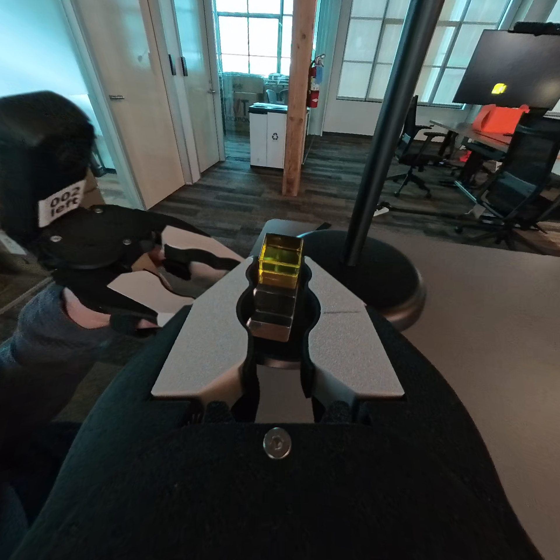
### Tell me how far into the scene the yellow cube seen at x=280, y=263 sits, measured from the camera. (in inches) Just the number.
5.3

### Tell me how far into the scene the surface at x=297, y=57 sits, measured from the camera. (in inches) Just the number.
81.7

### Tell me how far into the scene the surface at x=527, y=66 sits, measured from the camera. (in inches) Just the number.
155.7

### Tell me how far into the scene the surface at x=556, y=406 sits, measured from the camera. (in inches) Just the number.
10.0

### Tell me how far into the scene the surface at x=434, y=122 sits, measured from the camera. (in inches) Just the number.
152.9

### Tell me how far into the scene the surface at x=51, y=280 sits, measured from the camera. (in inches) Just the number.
59.9

